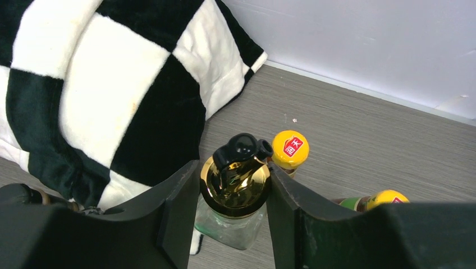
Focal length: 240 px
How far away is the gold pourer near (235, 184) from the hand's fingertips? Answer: 2.9 cm away.
